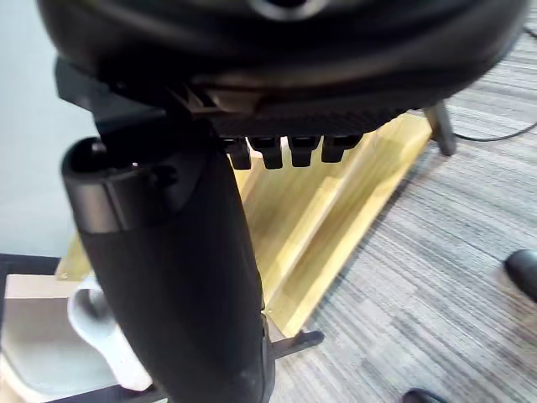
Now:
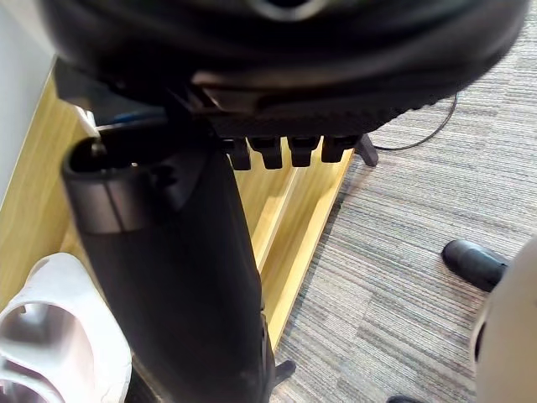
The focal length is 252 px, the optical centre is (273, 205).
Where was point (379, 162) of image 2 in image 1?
[457, 152]
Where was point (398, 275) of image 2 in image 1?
[450, 275]
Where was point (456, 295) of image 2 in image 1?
[510, 306]
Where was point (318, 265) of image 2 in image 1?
[364, 250]
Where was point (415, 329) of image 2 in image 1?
[455, 331]
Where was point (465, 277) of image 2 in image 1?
[525, 290]
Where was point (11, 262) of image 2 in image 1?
hidden
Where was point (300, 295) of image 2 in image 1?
[340, 275]
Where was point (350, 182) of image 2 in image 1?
[417, 170]
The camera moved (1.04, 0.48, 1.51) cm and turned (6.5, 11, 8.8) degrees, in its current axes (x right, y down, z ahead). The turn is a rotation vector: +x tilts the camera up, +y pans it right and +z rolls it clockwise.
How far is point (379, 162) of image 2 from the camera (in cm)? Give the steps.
In image 1: (457, 152)
Lens distortion: small
With the camera's turn undone = (457, 152) rotated by (-6.5, -11, -8.8) degrees = (382, 165)
Parallax in x = 382 - 379 = 3 px, too small to triangulate
Depth by eye ≈ 59.5 cm
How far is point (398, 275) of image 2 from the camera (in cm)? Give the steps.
In image 1: (450, 275)
Lens distortion: small
With the camera's turn undone = (450, 275) rotated by (-6.5, -11, -8.8) degrees = (399, 275)
Parallax in x = 399 - 398 = 1 px, too small to triangulate
Depth by eye ≈ 53.1 cm
